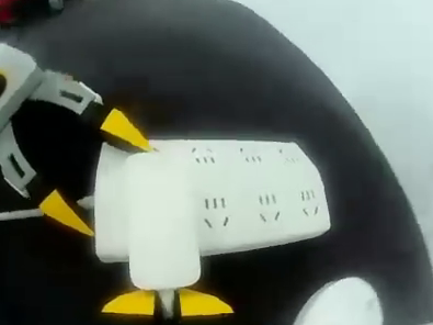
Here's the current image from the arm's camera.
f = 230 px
how far away is point [330, 259] from the camera in this shot
Answer in centimetres.
About 21.5 centimetres.
Give the depth of the plug located at [163, 219] relative to the camera. Answer in centimetres.
About 10.2 centimetres.
I'm wondering how far point [14, 234] is from the plug located at [163, 219]. Answer in centimetres.
About 15.0 centimetres.
Figure out whether point [24, 19] or the power strip located at [254, 198] is nearer the camera.
The power strip located at [254, 198].
Is point [89, 117] at less than 7 centimetres from the camera? (yes/no)
No.
Depth reading at point [14, 234], in centimetres?
About 13.3 centimetres.
Quick one: point [354, 291] or point [41, 216], which is farther out from the camera?
Point [354, 291].
What depth would a depth sensor at the camera report for point [68, 207], in centimetres?
About 13.9 centimetres.
